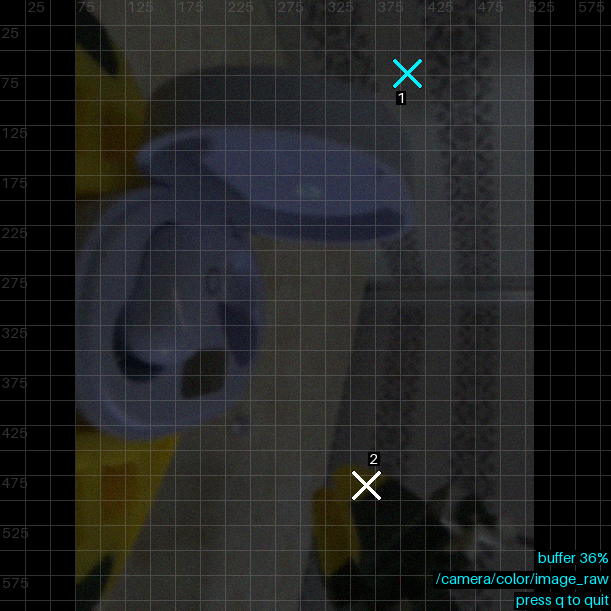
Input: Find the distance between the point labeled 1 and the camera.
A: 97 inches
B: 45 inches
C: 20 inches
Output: C
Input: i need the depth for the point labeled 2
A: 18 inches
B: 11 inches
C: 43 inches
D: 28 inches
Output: B
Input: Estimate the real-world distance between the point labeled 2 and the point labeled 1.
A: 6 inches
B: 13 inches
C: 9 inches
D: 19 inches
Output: D
